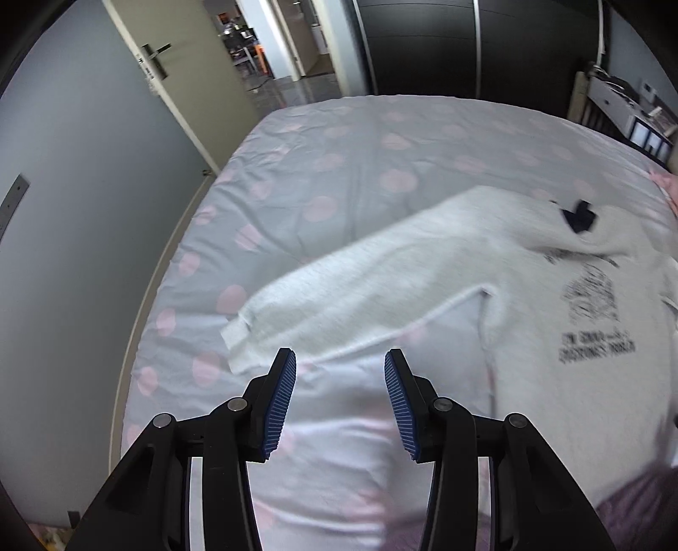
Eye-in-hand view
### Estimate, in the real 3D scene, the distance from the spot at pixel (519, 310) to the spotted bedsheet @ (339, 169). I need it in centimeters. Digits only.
46.8

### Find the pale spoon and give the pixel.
Not found.

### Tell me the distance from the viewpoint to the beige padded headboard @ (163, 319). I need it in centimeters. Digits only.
No beige padded headboard visible.

